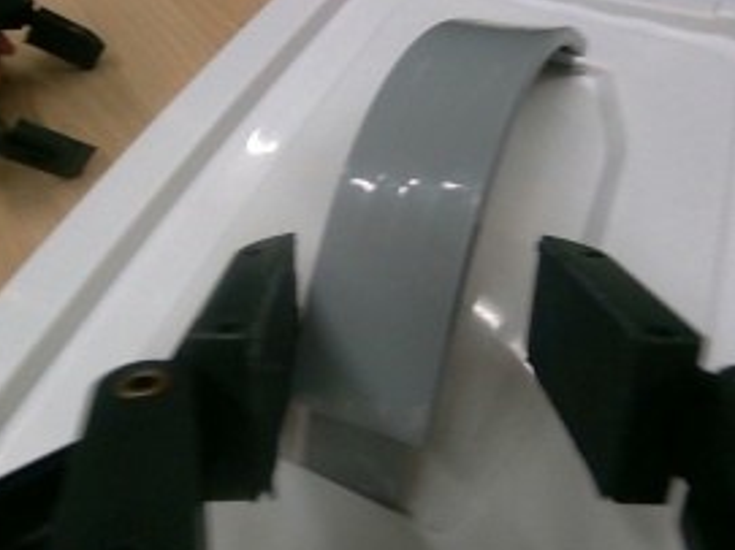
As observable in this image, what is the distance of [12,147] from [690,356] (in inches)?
12.15

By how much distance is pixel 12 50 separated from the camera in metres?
0.327

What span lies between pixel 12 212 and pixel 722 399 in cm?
33.0

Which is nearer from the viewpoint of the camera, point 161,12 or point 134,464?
point 134,464

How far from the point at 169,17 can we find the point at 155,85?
0.070 metres

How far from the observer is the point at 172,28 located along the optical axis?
1.265ft

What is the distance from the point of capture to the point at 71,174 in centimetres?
30.6

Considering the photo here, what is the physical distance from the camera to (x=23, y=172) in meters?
0.317

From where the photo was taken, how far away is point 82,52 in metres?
0.353

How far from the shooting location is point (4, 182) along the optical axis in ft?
1.026

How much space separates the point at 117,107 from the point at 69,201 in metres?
0.074

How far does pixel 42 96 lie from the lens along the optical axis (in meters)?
0.353

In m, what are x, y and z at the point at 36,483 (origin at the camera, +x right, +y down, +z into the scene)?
(-0.035, 0.022, 0.063)

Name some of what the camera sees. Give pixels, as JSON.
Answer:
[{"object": "handle", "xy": [421, 218]}]

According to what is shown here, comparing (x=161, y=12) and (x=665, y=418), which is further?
(x=161, y=12)

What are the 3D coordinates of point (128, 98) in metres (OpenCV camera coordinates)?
(-0.144, -0.106, 0.348)

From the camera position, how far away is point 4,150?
28.2cm
